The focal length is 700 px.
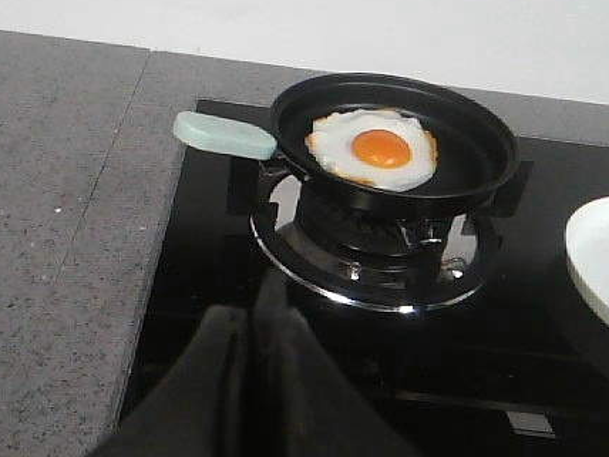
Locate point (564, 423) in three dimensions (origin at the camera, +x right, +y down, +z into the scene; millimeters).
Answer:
(144, 108, 408)

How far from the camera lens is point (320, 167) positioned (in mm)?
424

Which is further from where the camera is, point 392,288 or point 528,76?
point 528,76

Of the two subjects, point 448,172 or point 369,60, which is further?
point 369,60

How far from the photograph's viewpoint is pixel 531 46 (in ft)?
2.362

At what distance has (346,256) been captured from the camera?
1.542ft

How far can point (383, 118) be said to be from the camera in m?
0.501

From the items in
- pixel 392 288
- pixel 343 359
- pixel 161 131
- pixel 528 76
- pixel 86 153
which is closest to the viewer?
pixel 343 359

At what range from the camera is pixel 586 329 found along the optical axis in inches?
18.56

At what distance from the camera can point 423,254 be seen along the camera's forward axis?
0.475m

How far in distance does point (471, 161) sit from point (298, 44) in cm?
29.5

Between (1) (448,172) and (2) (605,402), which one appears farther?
(1) (448,172)

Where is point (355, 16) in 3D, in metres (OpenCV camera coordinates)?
(0.051, -0.213, 0.698)

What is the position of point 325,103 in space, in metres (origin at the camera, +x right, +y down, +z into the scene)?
(0.015, -0.093, 0.515)

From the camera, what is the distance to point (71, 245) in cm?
46.7

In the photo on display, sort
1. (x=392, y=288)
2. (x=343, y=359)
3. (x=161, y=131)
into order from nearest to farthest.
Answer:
1. (x=343, y=359)
2. (x=392, y=288)
3. (x=161, y=131)

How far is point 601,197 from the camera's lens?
1.985 feet

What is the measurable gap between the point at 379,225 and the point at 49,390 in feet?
0.747

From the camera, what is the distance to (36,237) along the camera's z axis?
0.467 m

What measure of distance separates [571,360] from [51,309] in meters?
0.320

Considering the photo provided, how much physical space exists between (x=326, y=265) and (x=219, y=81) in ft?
0.956

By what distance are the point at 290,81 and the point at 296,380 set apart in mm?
632

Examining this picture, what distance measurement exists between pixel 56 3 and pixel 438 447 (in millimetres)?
559
